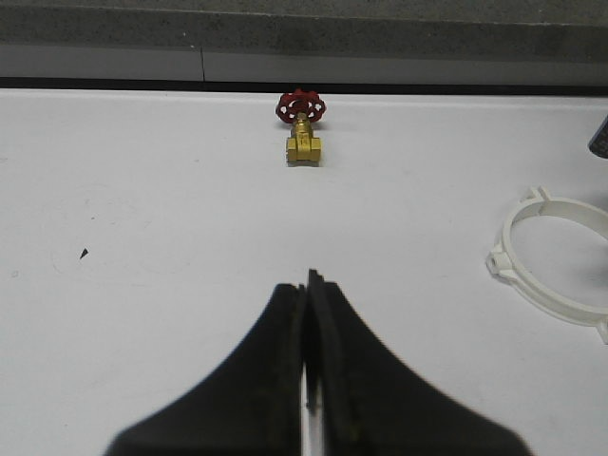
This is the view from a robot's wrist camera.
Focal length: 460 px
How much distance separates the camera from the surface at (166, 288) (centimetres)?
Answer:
36.9 centimeters
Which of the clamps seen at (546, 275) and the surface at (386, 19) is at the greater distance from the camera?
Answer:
the surface at (386, 19)
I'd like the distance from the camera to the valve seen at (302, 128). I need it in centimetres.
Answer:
47.2 centimeters
